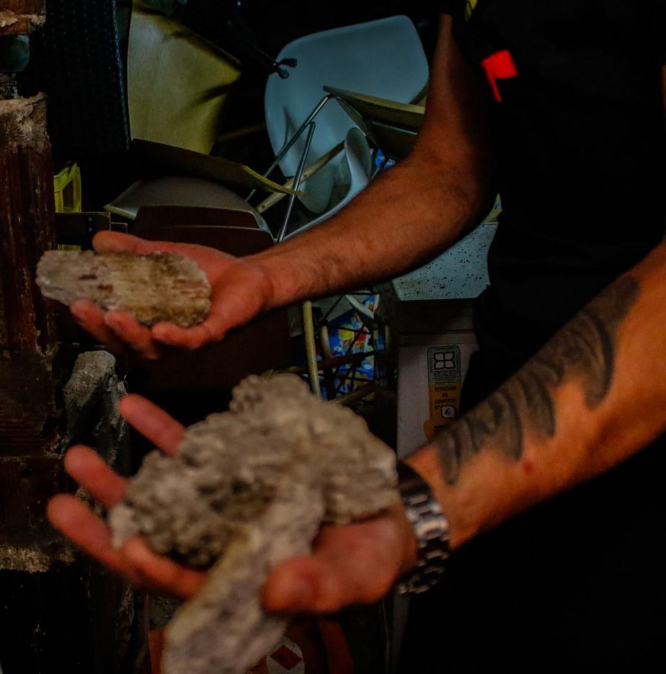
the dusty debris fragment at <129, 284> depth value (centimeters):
78.2
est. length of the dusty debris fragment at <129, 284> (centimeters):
13.5
